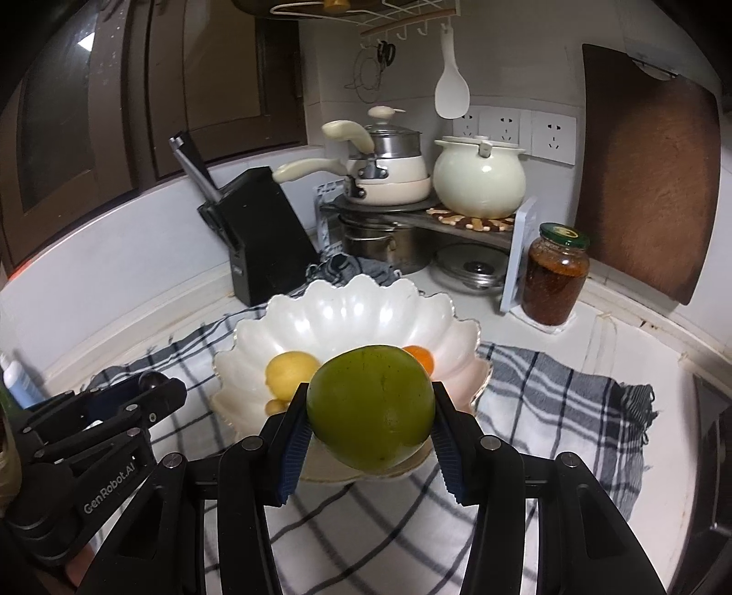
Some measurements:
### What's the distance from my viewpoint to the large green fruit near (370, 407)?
0.083 m

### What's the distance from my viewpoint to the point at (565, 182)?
0.373 m

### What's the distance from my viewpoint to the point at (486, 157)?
0.342 m

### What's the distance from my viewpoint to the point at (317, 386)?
0.092 m

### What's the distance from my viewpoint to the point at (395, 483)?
0.223 m

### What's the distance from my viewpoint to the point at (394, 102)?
0.486 m

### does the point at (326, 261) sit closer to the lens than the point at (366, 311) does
No

